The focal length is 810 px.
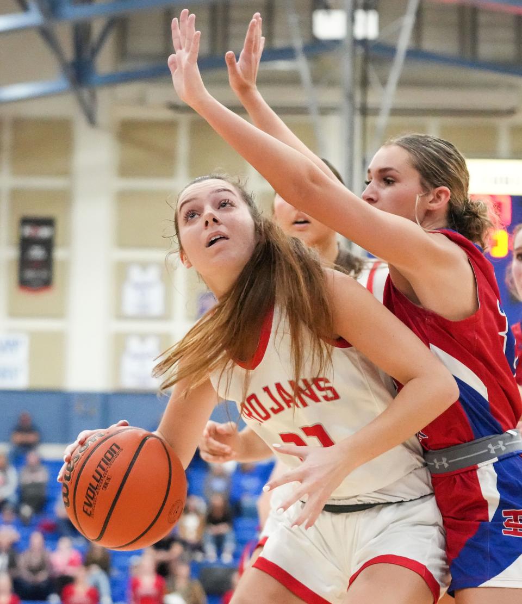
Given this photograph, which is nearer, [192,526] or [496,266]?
[496,266]

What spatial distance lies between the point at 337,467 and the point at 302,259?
655mm

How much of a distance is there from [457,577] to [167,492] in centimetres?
89

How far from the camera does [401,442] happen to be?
2.11 metres

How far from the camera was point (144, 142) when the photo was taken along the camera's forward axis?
14656 mm

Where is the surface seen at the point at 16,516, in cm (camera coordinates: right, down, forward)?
(-381, 334, 1254)

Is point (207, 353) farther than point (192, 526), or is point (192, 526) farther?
point (192, 526)

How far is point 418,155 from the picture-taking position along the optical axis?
241 centimetres

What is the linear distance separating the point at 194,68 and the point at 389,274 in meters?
0.84

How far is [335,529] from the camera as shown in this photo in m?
2.37

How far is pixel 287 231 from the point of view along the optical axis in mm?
3541

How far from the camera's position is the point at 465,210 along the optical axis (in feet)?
8.07

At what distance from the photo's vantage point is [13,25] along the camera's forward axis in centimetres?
1149

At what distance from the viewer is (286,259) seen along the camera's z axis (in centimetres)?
233

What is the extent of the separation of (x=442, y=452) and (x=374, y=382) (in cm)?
27

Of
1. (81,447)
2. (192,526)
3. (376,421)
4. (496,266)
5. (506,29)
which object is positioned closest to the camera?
(376,421)

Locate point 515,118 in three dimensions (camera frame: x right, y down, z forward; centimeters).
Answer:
(449, -323, 1420)

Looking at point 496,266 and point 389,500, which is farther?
point 496,266

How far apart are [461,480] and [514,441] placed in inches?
7.5

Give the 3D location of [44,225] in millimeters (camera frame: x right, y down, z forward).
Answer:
(-3876, -1362, 14406)

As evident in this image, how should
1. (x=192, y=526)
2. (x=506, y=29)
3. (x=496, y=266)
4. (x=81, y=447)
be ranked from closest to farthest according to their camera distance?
(x=81, y=447) < (x=496, y=266) < (x=192, y=526) < (x=506, y=29)

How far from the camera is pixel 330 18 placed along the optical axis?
13031mm

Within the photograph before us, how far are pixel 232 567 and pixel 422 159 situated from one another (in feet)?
28.6
